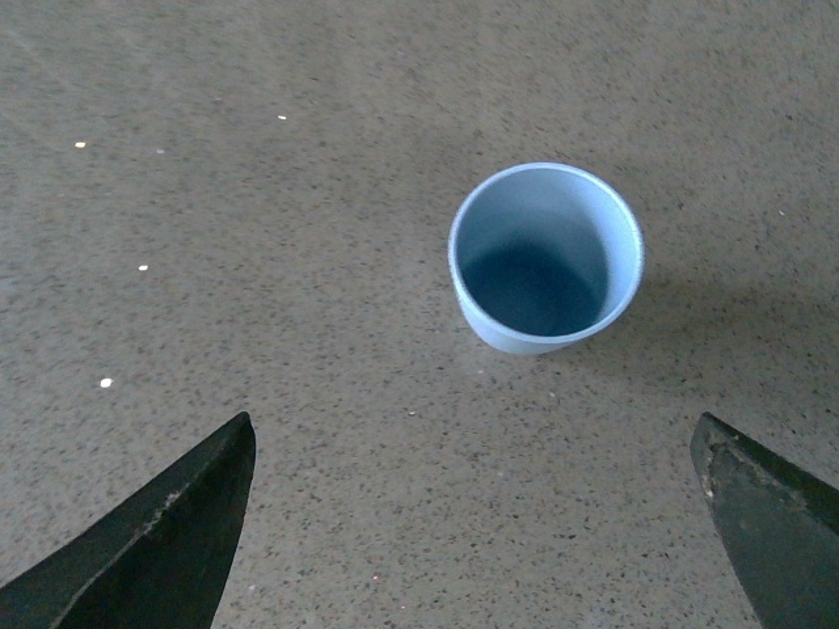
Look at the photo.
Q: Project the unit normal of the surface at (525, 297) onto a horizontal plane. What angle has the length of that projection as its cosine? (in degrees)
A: 88
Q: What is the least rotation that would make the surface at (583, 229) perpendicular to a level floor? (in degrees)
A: 6
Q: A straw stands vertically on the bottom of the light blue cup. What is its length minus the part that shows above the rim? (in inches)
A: 4
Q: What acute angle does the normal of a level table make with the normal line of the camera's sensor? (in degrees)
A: 16
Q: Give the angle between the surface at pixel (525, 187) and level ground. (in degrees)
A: 85
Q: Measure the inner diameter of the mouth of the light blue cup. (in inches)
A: 3
